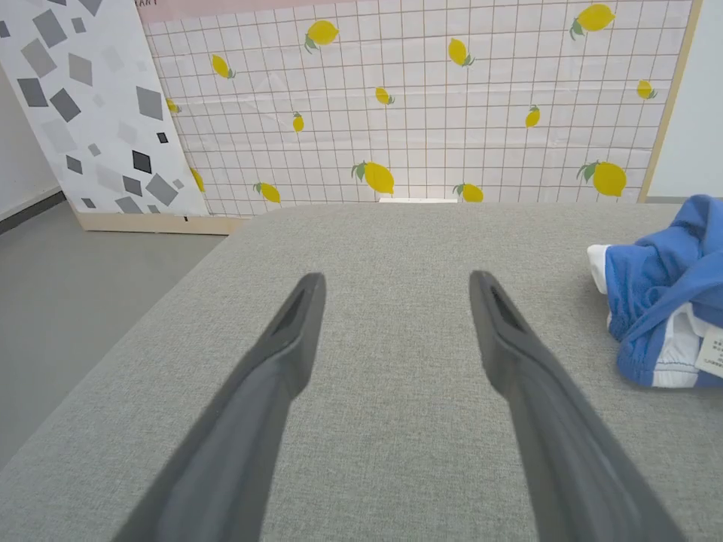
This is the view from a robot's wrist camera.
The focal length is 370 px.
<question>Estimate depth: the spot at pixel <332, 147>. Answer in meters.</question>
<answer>0.983 m</answer>
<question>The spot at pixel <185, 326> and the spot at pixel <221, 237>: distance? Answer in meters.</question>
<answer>0.945 m</answer>
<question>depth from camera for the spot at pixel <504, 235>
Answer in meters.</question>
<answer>0.389 m</answer>
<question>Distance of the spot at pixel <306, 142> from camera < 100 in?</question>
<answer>Yep</answer>
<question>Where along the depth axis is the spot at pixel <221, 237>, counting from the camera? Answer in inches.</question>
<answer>48.5 in</answer>
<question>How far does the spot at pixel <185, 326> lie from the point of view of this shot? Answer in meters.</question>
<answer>0.351 m</answer>
